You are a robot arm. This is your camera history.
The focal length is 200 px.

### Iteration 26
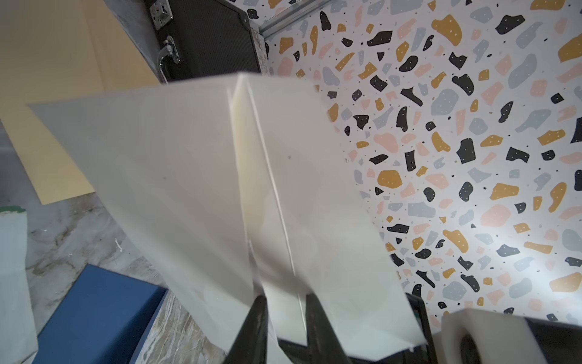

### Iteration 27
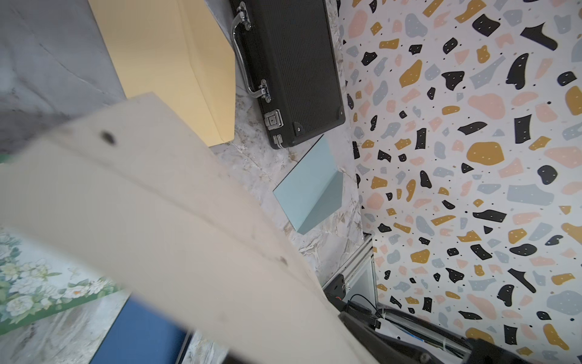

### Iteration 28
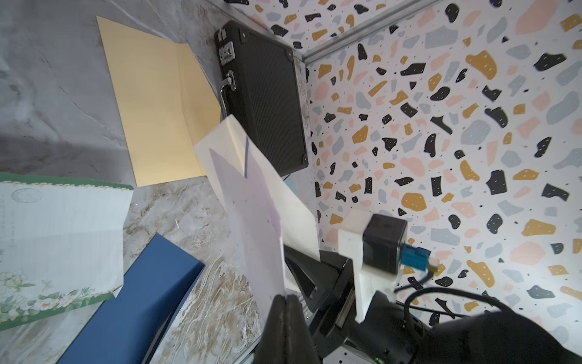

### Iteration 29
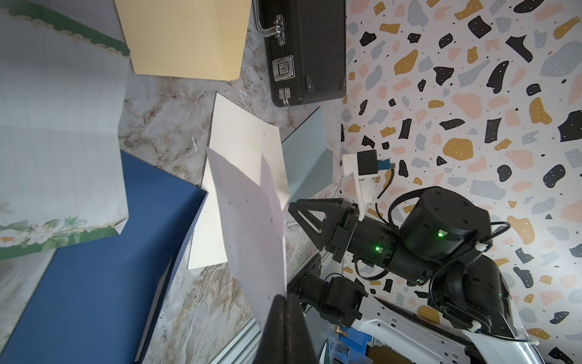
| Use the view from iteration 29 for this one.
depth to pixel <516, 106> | 0.45 metres. |
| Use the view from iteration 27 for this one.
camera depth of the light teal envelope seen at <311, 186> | 0.49 metres. |
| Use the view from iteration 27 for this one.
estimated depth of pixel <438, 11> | 0.45 metres. |
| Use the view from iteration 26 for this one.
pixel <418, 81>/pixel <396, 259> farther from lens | Pixel <396, 259>. |
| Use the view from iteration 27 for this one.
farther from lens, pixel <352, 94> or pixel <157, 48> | Pixel <352, 94>. |
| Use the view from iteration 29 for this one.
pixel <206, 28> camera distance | 0.24 metres. |
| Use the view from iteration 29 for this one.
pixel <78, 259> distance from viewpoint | 0.18 metres. |
